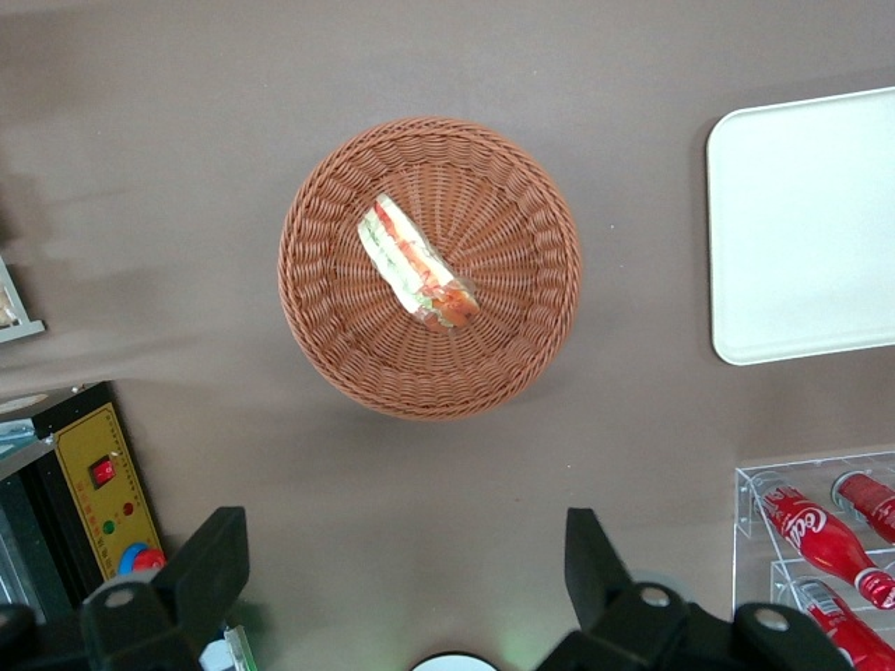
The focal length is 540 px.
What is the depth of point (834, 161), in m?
0.550
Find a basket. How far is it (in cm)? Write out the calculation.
Position in the image: (477, 195)
Opposite edges: (278, 268), (579, 268)
Size in pixels = 579 − 278 = 301 px
Actual size ≈ 28.9 cm
Distance from the camera = focal length × actual size ÷ size in pixels = 540 × 28.9 ÷ 301 = 51.8 cm
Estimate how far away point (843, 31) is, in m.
0.524
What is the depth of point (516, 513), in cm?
64.5
